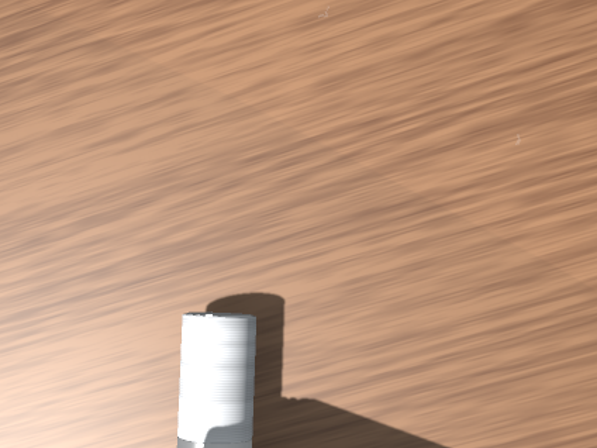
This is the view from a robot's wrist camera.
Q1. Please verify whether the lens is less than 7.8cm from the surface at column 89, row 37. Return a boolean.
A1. false

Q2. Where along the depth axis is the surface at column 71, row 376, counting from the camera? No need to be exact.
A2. It's about 18cm away.

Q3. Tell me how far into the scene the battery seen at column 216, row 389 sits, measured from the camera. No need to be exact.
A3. The depth is 16cm.

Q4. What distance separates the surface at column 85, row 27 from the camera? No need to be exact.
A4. It's 18cm away.

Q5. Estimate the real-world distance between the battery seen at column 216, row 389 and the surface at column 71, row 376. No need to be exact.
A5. Around 4cm.

